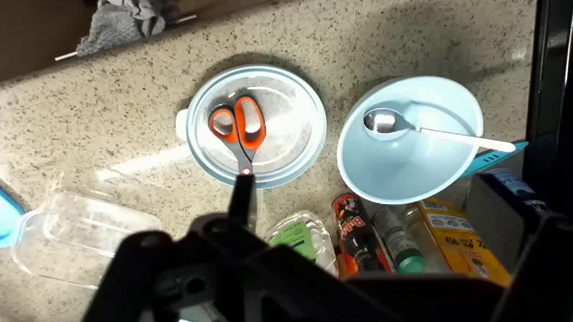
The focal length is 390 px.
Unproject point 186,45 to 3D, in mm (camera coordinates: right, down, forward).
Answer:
(-119, -137, 468)

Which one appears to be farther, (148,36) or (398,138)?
(398,138)

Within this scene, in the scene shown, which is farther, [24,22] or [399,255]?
[24,22]

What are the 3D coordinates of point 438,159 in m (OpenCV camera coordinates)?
(0.207, -0.003, 0.532)

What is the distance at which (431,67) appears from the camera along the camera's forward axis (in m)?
0.52

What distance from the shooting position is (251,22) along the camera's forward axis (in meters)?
0.46

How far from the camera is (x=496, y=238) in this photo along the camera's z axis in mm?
140

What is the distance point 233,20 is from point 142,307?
0.42 metres

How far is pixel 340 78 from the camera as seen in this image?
0.51 m

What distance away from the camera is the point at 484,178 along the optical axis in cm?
15.0

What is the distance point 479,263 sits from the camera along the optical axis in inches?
21.02

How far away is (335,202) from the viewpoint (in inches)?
24.41

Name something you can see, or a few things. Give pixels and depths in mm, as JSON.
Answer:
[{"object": "blue lid", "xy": [289, 146], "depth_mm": 559}, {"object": "metal spoon", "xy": [444, 134], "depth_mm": 504}]

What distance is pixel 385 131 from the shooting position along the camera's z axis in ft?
1.78

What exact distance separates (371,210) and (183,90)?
0.35 metres

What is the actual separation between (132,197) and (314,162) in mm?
270

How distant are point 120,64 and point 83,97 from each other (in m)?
0.07
